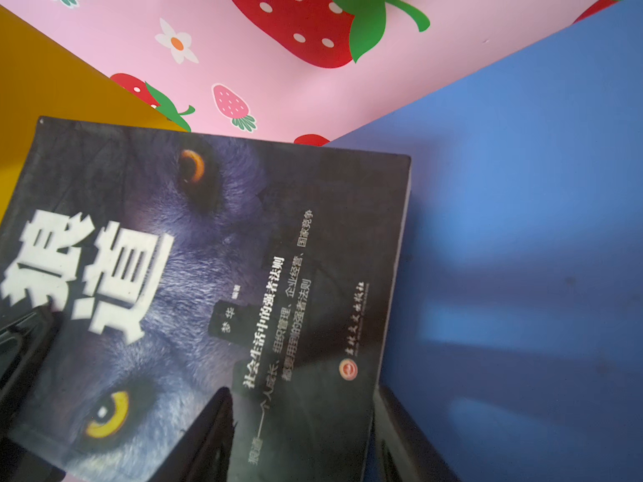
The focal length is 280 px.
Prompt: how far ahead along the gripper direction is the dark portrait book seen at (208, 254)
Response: about 47 millimeters

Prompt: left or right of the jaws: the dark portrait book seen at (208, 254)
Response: left

